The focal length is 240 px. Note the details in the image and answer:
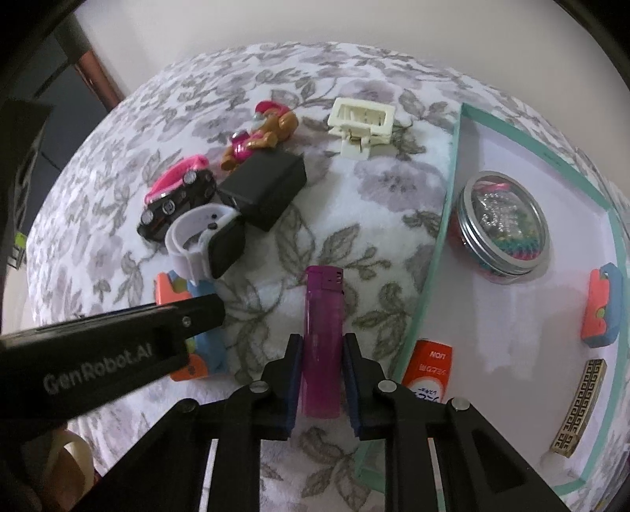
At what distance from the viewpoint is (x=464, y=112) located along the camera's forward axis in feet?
0.517

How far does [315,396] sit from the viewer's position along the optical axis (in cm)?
11.1

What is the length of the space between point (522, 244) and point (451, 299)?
0.058 m

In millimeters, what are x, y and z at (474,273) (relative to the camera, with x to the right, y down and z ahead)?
(100, -3, 133)

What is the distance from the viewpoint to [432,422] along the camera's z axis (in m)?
0.063

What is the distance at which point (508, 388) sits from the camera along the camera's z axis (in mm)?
107

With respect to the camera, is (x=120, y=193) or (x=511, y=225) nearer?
(x=511, y=225)

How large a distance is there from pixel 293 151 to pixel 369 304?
0.140 m

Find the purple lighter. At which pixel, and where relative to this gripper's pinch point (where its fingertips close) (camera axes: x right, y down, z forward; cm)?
[322,334], offset (0.1, -0.8, -1.1)

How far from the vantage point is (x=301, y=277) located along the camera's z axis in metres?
0.148

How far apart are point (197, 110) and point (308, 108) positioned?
0.167 meters

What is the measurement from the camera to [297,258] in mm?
152

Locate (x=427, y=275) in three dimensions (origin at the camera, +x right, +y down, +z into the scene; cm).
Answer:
(6.6, -0.1, 13.7)

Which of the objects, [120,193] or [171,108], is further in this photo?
[171,108]

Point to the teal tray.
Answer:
(441,252)

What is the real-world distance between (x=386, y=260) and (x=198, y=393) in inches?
5.83

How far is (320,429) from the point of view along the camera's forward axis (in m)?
0.118

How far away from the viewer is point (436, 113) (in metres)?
0.187

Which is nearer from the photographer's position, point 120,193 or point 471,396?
point 471,396
